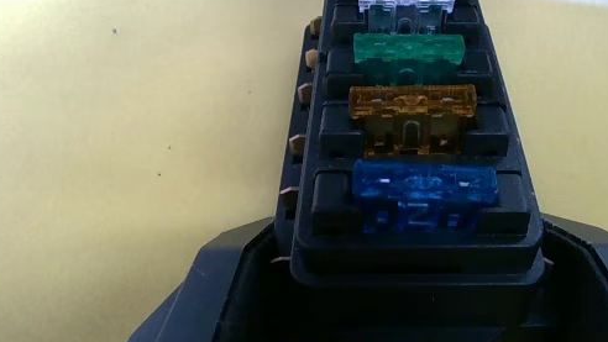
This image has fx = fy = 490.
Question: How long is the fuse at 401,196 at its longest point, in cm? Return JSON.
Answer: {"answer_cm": 2}

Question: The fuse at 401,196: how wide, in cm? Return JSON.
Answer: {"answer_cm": 1}

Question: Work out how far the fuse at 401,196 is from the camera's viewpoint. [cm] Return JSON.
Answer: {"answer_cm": 7}

